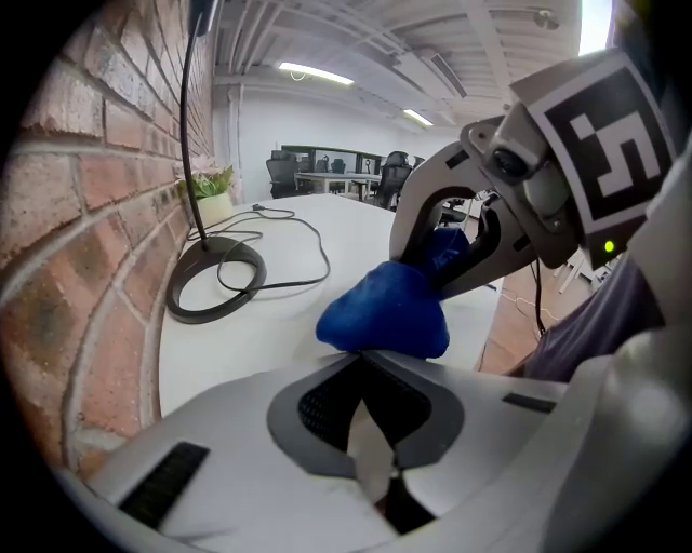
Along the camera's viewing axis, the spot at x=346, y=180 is 92.4 in out.
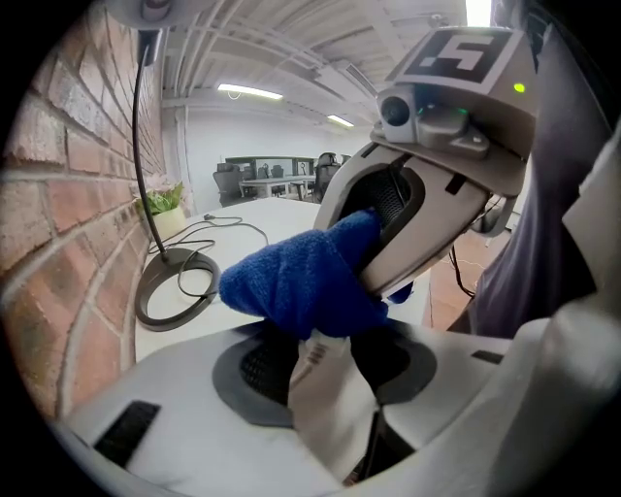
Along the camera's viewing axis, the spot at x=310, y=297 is 2.5 in out.
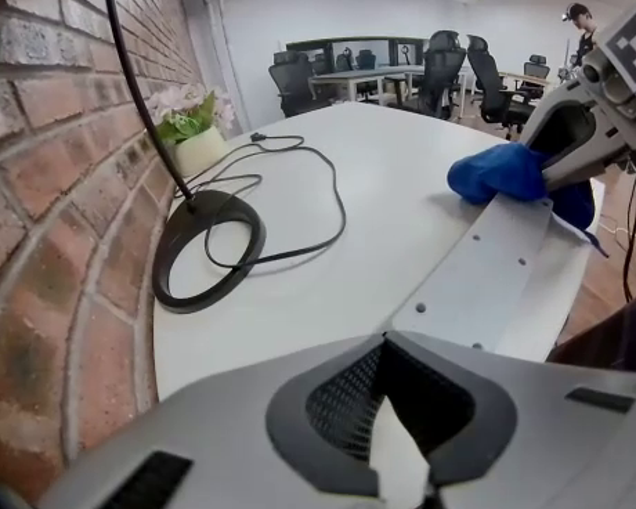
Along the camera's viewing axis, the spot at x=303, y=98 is 97.3 in out.
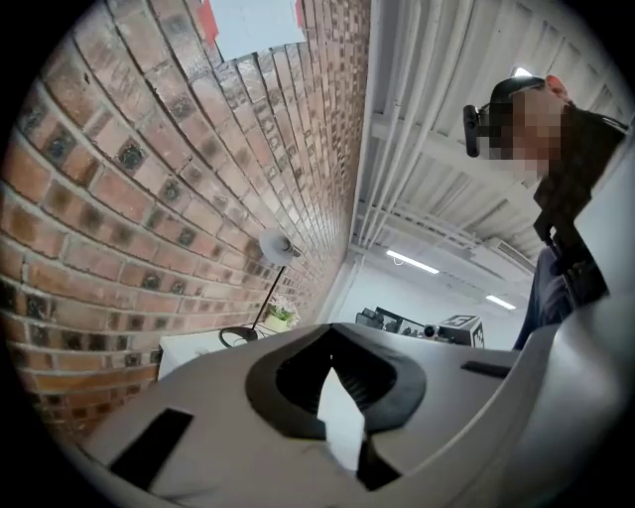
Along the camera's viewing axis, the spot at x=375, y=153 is 71.1 in out.
